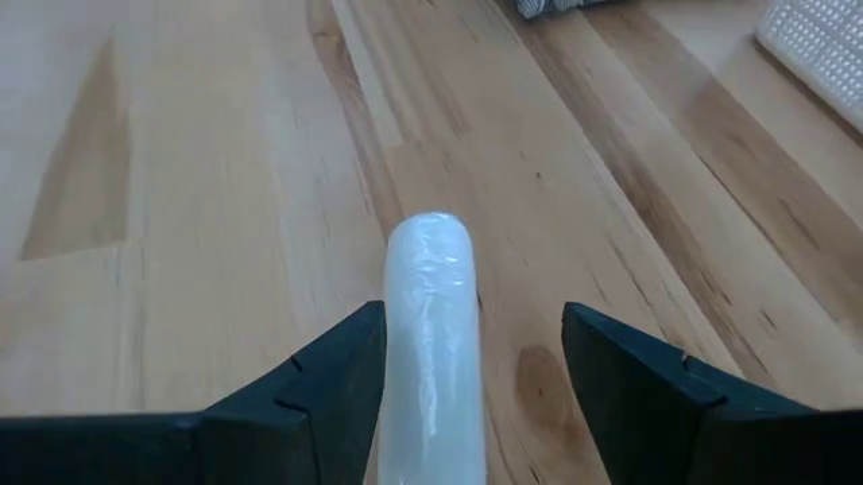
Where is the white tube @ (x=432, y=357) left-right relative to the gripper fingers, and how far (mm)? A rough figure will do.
12 mm to the left
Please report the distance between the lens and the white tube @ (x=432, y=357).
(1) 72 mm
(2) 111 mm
2
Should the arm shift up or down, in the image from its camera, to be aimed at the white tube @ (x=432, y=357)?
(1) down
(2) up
1
